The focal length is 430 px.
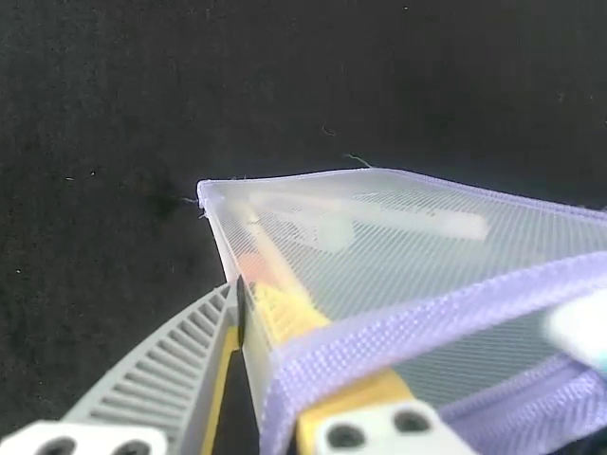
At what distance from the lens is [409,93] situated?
0.291 metres

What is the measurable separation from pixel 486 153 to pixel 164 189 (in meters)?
0.220

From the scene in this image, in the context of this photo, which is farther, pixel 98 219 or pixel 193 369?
pixel 98 219

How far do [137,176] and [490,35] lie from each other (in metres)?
0.258

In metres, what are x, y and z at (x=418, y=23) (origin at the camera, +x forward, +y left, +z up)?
(0.291, -0.084, 0.133)

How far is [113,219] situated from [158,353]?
182 mm

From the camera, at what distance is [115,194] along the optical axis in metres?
0.258

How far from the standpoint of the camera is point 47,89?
0.249m

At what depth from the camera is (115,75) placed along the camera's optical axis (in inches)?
10.02

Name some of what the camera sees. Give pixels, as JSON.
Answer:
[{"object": "yellowish stick", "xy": [274, 270]}, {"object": "long white stick", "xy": [398, 213]}, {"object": "small pale block", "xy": [322, 233]}, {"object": "pouch", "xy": [408, 256]}]

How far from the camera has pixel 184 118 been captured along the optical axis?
10.34 inches

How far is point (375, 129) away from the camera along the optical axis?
0.288 meters

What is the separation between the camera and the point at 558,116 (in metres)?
0.315

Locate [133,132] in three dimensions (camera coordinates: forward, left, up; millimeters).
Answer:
(258, 96, 53)

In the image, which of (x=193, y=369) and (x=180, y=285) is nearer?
(x=193, y=369)

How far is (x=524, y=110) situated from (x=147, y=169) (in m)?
0.262

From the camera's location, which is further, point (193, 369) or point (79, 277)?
point (79, 277)

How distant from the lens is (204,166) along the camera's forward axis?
266 mm
